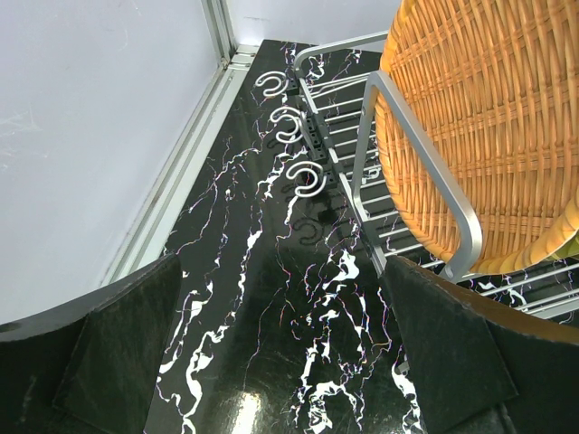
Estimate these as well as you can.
**Distance, the spot at pixel (537, 39) to the spot at pixel (394, 264)? Report lengths in meters.**
~0.116 m

**Please report the distance between the lens and the spot at pixel (141, 370). Report lengths in meters.**
~0.107 m

**I want the one farther from the camera, the spot at pixel (451, 209) or the spot at pixel (192, 150).**
The spot at pixel (192, 150)

**How far apart are the spot at pixel (451, 209) and the spot at pixel (564, 107) in real space, point to point? Report lengths in meters.**
~0.066 m

**Please estimate how far the spot at pixel (256, 95) lies from the spot at pixel (192, 150). Report lengths in meters.**
~0.142 m

